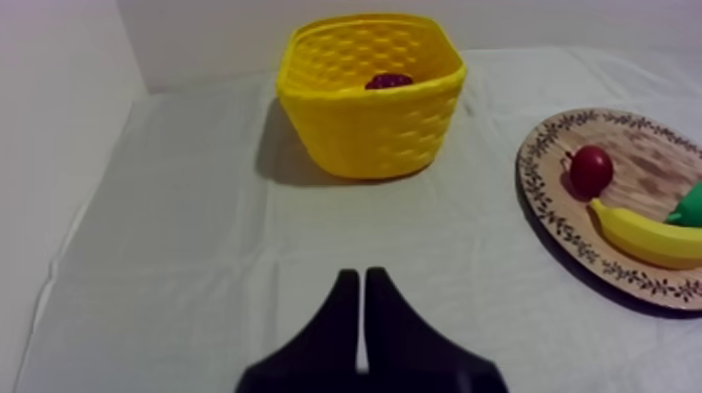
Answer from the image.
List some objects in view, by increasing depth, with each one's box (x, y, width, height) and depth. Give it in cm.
yellow banana: [589, 199, 113, 71], 29.3 cm
green toy vegetable: [666, 182, 36, 46], 31.3 cm
red toy fruit: [567, 145, 47, 53], 36.1 cm
yellow basket: [278, 14, 188, 165], 37.5 cm
brown wooden plate: [517, 109, 185, 201], 40.3 cm
red toy fruit: [366, 73, 47, 17], 49.0 cm

